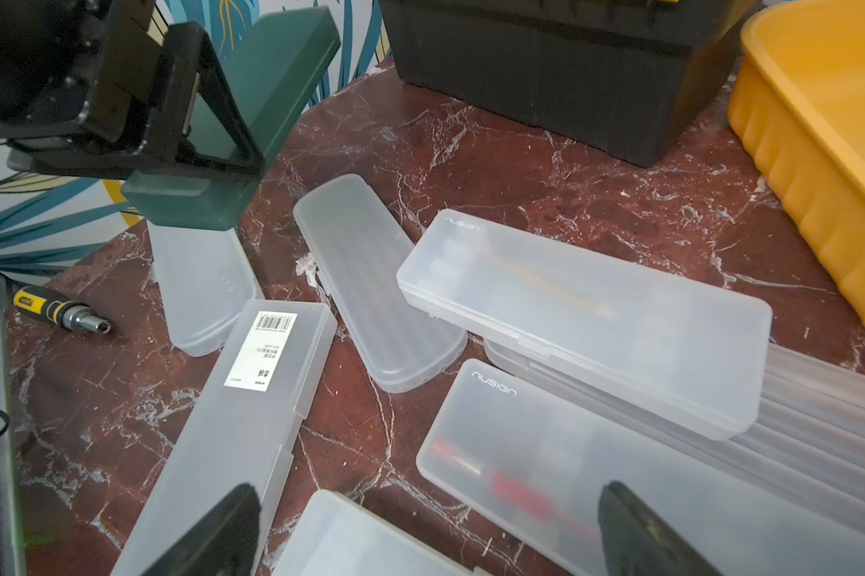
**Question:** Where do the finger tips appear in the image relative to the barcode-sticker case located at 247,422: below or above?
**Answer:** below

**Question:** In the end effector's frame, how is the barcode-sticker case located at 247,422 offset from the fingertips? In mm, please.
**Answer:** left: 112 mm / down: 86 mm / forward: 110 mm

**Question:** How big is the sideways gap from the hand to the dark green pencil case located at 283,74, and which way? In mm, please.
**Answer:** left: 99 mm

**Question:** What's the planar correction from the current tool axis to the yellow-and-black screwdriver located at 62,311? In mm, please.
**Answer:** left: 320 mm / down: 76 mm

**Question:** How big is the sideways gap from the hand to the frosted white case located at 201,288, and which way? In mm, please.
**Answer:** left: 194 mm

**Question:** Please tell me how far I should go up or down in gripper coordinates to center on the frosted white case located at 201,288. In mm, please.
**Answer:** down: 56 mm

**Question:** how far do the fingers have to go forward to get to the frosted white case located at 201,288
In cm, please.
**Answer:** 22.3 cm

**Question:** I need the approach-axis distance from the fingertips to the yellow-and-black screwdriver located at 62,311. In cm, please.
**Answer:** 21.9 cm

